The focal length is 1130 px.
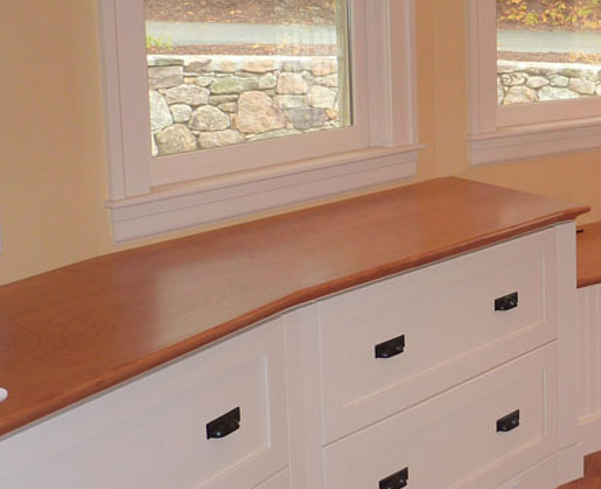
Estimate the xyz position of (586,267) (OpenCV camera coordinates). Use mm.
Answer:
(826, 68, 3215)

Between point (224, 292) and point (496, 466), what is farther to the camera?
point (496, 466)

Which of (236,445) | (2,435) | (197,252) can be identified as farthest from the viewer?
(197,252)

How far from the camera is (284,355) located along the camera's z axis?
228 cm

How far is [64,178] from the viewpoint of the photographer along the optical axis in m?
2.53

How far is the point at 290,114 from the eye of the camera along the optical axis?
307 centimetres

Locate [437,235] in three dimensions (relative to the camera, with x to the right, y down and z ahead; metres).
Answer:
(0.32, -0.02, 2.66)

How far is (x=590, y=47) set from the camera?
373 cm

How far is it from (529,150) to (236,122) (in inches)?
42.3

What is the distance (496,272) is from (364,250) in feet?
1.22

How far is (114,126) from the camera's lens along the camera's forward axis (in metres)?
2.59

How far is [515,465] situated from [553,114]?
129 centimetres

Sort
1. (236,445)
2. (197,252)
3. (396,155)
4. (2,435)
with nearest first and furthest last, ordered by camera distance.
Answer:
(2,435), (236,445), (197,252), (396,155)

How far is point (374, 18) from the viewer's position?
10.4 ft

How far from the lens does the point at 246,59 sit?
9.62 ft

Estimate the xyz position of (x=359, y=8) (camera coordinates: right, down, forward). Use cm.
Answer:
(17, -66, 314)

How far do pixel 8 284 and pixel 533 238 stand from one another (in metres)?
1.25

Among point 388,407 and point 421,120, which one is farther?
point 421,120

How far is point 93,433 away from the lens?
1.88 m

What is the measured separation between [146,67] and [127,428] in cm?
100

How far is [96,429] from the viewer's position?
189cm

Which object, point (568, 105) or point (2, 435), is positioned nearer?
point (2, 435)

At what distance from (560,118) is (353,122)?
2.80 ft
